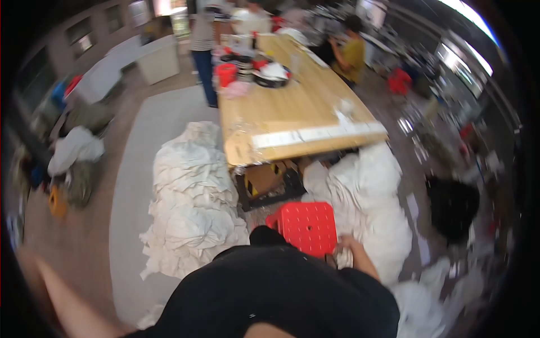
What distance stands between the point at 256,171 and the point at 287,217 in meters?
0.51

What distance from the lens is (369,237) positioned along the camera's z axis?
835 millimetres

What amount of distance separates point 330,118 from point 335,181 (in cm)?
41.7

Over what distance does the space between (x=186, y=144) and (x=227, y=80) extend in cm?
51.2

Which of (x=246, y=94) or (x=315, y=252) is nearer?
(x=315, y=252)

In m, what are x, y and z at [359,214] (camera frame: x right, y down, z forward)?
(0.622, 0.299, 0.970)

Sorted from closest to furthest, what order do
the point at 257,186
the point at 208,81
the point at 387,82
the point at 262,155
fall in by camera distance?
the point at 262,155 < the point at 257,186 < the point at 208,81 < the point at 387,82

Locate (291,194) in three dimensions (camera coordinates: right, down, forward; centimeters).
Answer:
(21.9, 20.2, 135.6)

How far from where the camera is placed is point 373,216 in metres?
0.90

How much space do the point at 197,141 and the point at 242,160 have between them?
93.4cm

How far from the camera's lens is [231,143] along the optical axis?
0.78 m

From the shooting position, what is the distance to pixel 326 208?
887 millimetres

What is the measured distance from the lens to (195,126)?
1500 millimetres

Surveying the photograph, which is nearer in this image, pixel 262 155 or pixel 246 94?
pixel 262 155

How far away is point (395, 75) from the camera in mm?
1790

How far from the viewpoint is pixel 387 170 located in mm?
869

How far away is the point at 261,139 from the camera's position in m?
0.79

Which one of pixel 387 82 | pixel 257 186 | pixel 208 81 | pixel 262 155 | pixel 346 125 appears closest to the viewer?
pixel 262 155

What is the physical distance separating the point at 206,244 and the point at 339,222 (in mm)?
892

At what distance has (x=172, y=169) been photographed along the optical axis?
0.97m

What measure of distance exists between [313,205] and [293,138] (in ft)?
1.23

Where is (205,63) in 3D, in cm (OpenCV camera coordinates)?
(-56.5, -102.7, 138.4)

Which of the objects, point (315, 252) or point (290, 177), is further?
point (290, 177)
